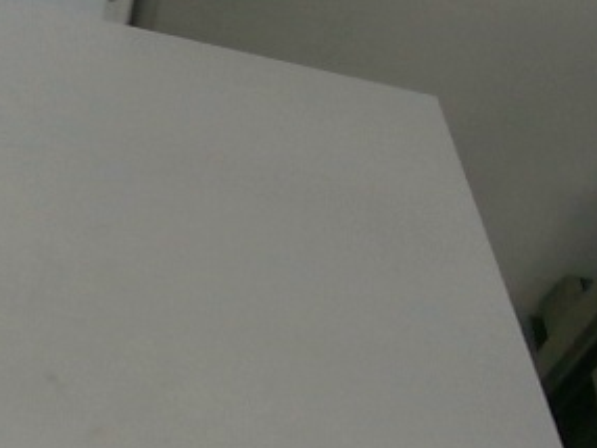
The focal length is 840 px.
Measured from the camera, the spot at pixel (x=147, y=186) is 50 centimetres away.
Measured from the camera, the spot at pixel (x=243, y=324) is 43 centimetres away.
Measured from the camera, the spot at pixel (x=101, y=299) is 41 centimetres away.
